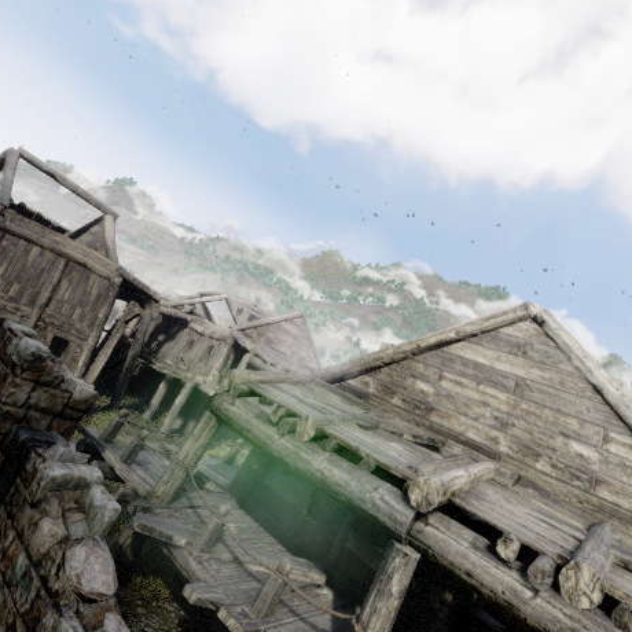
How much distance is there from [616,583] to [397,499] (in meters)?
2.51

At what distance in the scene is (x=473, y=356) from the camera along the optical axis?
866cm

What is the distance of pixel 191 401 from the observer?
2433cm

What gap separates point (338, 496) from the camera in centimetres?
645

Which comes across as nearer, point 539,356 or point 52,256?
point 539,356

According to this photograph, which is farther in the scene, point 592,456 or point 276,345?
point 276,345

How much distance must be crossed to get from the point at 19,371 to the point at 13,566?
2.72 metres

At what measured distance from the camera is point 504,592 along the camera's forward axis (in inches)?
196

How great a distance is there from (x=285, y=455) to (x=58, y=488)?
10.5 feet

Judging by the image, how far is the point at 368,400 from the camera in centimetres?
974

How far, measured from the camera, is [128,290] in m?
23.1

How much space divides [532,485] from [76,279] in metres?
18.3

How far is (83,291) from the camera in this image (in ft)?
62.4

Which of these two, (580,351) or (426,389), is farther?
(426,389)

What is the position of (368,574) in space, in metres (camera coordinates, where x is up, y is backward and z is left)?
(-4.53, -7.88, -0.95)

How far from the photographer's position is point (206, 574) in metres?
6.94

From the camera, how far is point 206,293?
124 feet

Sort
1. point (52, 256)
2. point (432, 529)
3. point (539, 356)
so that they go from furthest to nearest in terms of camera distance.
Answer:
point (52, 256)
point (539, 356)
point (432, 529)

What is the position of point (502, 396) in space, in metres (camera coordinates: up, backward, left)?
(-1.50, -8.07, -3.48)

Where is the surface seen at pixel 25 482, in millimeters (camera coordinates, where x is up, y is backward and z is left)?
(-2379, -6639, 4126)

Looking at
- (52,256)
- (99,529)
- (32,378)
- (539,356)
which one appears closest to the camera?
(99,529)

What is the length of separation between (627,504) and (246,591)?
5795mm

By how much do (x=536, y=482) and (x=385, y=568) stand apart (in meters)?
3.25
